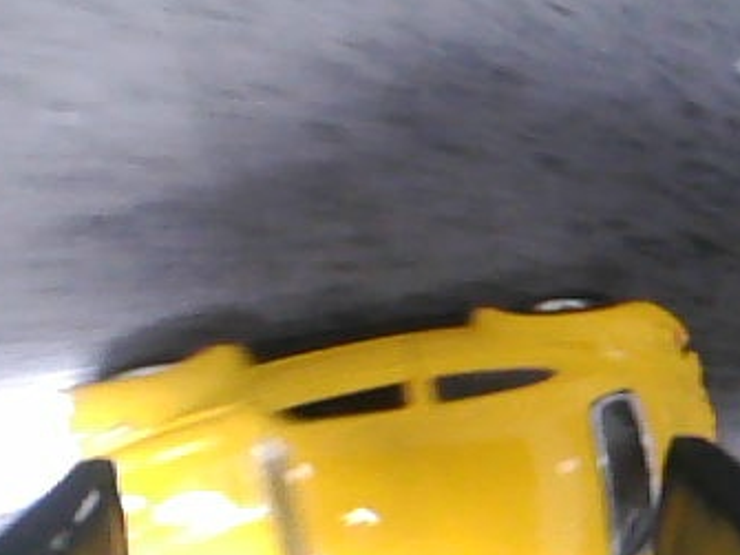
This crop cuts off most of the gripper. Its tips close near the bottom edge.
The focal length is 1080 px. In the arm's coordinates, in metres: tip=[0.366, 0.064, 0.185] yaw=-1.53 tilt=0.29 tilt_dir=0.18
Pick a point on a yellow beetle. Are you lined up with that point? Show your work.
Yellow beetle: at (445, 483)
Spot straight below the gripper: (420, 461)
Offset right in the image ≈ 0.003 m
Offset up in the image ≈ -0.003 m
Image right, in the arm's axes = (cos(yaw), sin(yaw)) = (cos(-1.53), sin(-1.53)) = (0.041, -0.999)
Image up, in the arm's axes = (-sin(yaw), cos(yaw)) = (0.999, 0.041)
Move = offset right × image right + offset up × image up = 0.003 × (0.041, -0.999) + (-0.003) × (0.999, 0.041) = (-0.003, -0.003) m
Target = tip + move = (0.366, 0.064) + (-0.003, -0.003) = (0.363, 0.061) m
Length of the move = √((-0.003)² + (-0.003)²) = 0.004 m
Lined up (within 0.02 m)? 0.004 < 0.02, so yes
